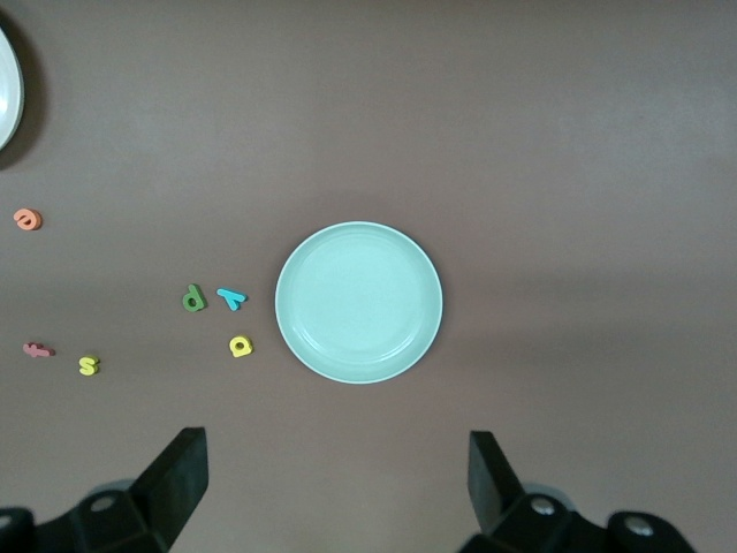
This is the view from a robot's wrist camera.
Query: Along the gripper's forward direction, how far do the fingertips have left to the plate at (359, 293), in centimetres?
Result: 38.6
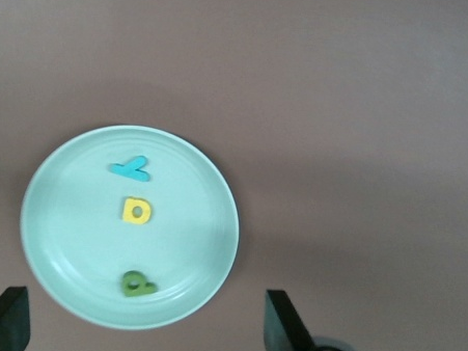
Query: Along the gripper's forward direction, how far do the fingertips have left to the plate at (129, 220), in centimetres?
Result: 21.8
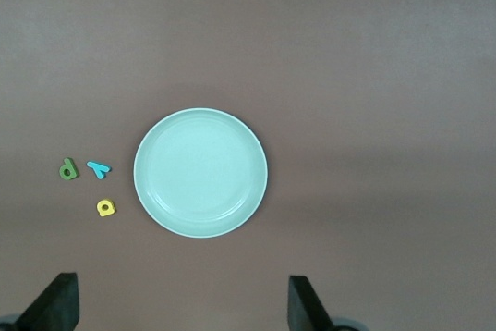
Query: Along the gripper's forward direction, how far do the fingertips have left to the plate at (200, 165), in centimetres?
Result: 38.8
